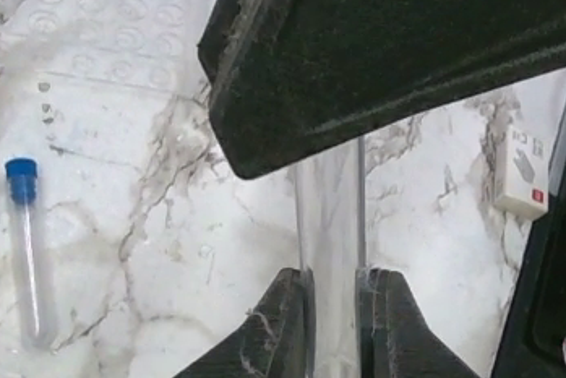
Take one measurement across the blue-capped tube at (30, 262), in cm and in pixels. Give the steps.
Real size: about 8.4 cm
Edges: (18, 158), (40, 348)
Size in the image = sqrt((40 - 18)^2 + (348 - 158)^2) = 191 px
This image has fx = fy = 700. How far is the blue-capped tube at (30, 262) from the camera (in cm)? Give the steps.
Distance from the camera = focal length * real size / size in the image = 700 * 8.4 / 191 = 30.8 cm
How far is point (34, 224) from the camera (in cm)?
31.3
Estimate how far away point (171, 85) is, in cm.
37.4
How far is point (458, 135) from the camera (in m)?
0.445
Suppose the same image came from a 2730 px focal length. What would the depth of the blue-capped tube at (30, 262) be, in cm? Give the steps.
Distance from the camera = focal length * real size / size in the image = 2730 * 8.4 / 191 = 120.1 cm
